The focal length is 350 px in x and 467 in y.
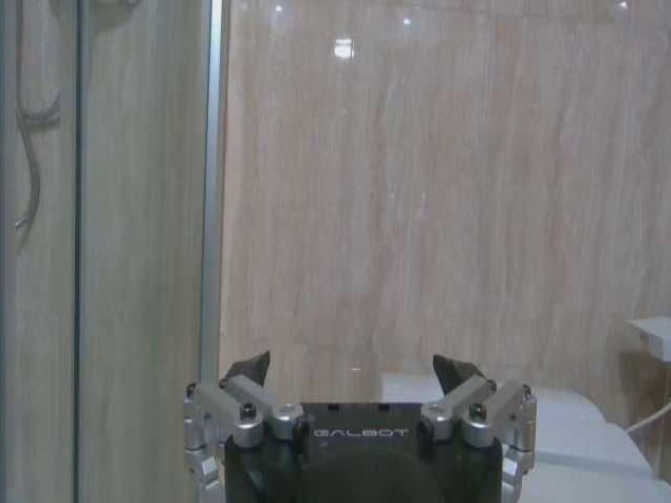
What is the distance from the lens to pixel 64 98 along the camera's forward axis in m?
0.795

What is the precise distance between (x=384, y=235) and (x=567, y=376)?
1.644 ft

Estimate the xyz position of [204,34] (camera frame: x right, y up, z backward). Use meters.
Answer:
(-0.288, 0.357, -0.761)

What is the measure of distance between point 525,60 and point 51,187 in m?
1.122

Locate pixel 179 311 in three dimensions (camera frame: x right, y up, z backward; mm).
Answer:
(-352, -101, -775)

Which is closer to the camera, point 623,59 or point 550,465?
point 550,465

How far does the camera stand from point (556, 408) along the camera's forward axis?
62.8cm

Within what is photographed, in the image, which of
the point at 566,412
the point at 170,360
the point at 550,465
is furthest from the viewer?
the point at 170,360

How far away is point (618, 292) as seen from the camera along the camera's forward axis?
30.96 inches

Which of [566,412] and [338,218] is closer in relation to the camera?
[566,412]

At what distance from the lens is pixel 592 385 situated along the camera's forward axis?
2.610 ft

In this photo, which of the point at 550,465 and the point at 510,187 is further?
the point at 510,187

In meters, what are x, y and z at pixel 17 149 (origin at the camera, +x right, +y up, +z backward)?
(-0.740, 0.178, -0.811)

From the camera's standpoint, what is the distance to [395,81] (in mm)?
795

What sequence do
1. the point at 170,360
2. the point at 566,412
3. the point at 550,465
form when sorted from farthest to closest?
the point at 170,360 → the point at 566,412 → the point at 550,465

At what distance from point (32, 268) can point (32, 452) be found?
1.108 ft

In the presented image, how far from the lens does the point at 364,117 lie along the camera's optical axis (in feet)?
2.621

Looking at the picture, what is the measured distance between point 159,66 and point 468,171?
2.354 feet

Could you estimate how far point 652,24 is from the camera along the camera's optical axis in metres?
0.788

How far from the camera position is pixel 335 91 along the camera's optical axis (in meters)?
0.808

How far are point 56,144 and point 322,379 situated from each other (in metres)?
0.743

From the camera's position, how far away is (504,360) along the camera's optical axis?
0.802 meters

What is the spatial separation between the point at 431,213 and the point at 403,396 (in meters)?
0.321
